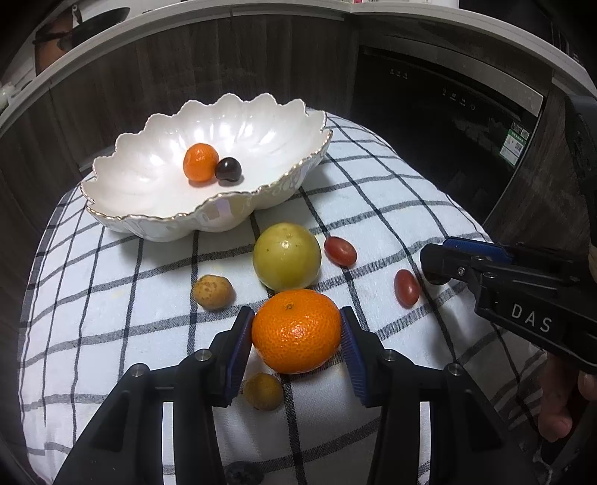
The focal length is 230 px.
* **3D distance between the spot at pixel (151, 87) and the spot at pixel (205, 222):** 64.0 cm
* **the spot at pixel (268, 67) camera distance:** 52.3 cm
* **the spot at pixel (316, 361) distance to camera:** 9.6 cm
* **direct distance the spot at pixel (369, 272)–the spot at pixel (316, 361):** 9.9 cm
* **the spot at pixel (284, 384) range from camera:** 12.4 cm
